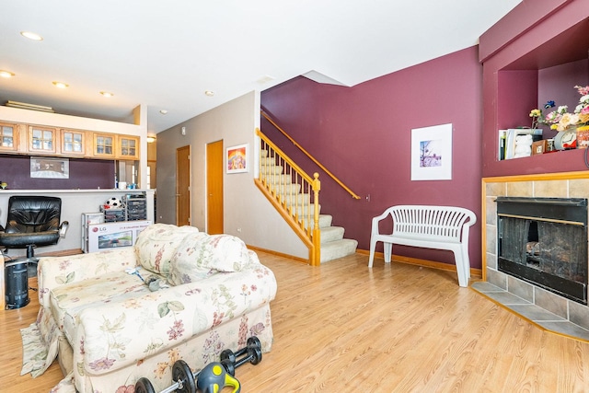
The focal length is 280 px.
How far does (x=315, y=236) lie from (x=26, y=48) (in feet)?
13.9

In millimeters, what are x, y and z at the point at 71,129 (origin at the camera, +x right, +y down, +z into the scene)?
(-3804, -1145, 4688)

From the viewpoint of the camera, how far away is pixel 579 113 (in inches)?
85.0

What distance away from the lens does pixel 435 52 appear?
3.51m

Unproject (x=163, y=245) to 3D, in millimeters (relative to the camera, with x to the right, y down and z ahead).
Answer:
(-1028, 382, 2156)

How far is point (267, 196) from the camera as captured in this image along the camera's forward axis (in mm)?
4586

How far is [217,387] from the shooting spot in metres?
1.30

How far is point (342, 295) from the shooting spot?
2.73m

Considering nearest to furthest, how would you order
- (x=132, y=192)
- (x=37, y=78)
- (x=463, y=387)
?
(x=463, y=387)
(x=37, y=78)
(x=132, y=192)

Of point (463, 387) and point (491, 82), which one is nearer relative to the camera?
point (463, 387)

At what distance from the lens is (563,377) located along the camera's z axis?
5.00ft

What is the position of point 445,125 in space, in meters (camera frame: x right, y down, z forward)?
(1.99, -0.93, 3.61)

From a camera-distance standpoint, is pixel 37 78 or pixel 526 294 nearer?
pixel 526 294

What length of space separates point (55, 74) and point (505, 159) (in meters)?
5.91

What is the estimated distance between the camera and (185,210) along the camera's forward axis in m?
6.73

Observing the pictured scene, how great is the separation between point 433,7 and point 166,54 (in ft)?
10.0

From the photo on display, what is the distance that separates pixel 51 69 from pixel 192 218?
365cm

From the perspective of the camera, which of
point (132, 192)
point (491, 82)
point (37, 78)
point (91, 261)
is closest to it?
point (91, 261)

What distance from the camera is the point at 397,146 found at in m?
4.08

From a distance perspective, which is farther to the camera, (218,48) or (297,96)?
(297,96)

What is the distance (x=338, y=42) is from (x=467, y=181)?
2.33 metres

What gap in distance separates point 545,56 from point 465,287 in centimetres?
241

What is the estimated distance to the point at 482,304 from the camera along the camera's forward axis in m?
2.51
